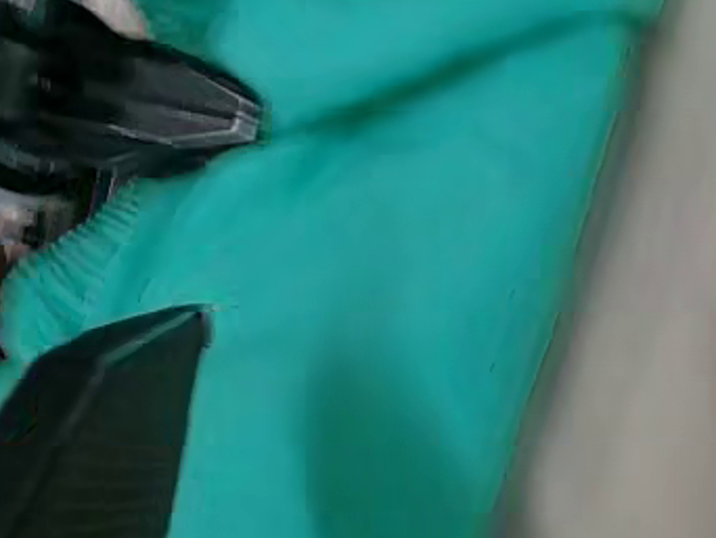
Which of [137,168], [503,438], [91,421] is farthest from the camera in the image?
[137,168]

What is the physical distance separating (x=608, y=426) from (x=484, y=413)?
0.075 ft

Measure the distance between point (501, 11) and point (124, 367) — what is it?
3.04 inches

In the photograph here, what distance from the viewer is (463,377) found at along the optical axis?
0.12m

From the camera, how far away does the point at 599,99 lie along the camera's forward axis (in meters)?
0.12

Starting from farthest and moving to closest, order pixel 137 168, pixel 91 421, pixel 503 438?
1. pixel 137 168
2. pixel 503 438
3. pixel 91 421

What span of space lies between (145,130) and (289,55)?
6.4cm

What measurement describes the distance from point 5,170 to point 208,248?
0.08 m

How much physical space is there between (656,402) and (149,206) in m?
0.14

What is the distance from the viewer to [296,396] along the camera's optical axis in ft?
0.42

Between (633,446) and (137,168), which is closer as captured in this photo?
(633,446)

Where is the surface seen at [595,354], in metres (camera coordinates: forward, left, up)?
(0.133, -0.039, -0.014)

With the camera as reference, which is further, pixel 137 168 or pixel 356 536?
pixel 137 168

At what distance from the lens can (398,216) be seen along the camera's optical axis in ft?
0.43

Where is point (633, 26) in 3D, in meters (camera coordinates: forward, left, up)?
(0.118, -0.041, 0.036)

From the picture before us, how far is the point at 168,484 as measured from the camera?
0.09 meters

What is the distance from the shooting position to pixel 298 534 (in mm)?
123

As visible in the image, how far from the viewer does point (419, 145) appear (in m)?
0.13

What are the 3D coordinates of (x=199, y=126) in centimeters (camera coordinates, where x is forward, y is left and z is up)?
(19.5, 3.6, 3.3)

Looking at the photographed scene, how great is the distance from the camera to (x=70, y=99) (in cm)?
21.4

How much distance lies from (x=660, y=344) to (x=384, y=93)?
0.200 ft

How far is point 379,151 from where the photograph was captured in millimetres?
138

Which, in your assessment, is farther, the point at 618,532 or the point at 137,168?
the point at 137,168
